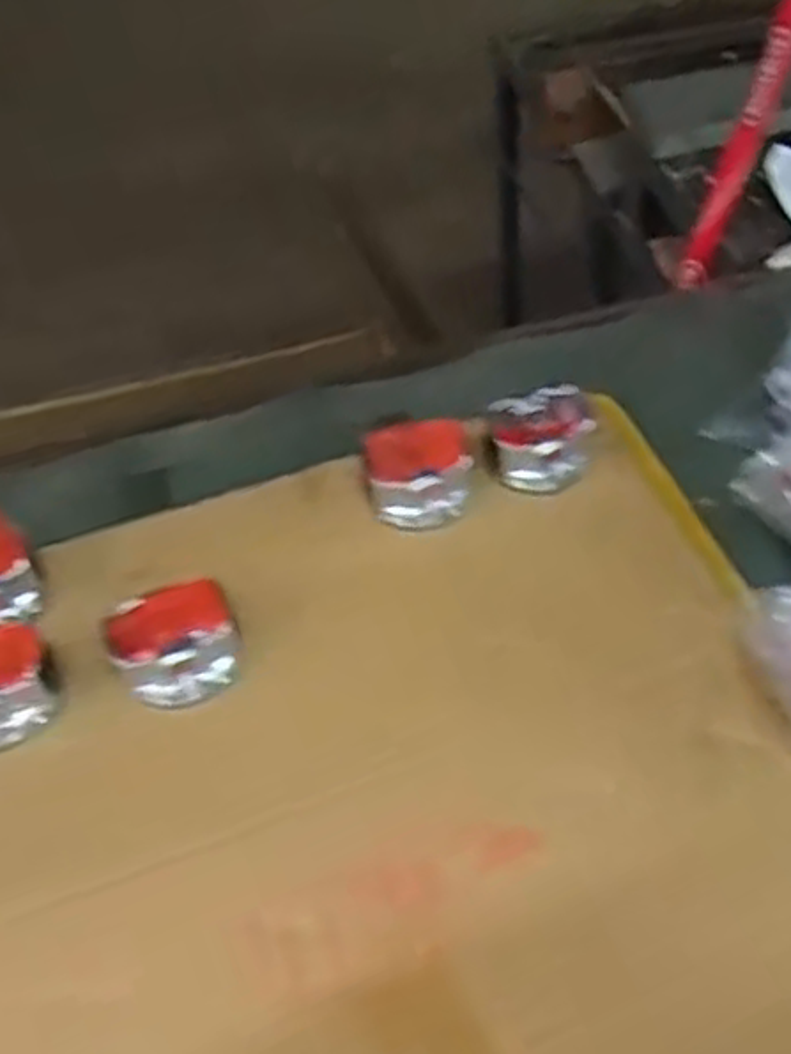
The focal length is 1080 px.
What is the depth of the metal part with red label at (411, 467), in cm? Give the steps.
Edge pixels: (418, 420), (418, 530)
Physical size ≈ 7.2 cm
Size in pixels = 530 - 420 = 110 px
Distance = focal length × physical size / size in pixels = 1080 × 7.2 / 110 = 70.7 cm
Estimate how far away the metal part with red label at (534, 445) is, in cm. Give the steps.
Edge pixels: (487, 426), (596, 426)
Physical size ≈ 7.4 cm
Size in pixels = 596 - 487 = 109 px
Distance = focal length × physical size / size in pixels = 1080 × 7.4 / 109 = 73.3 cm
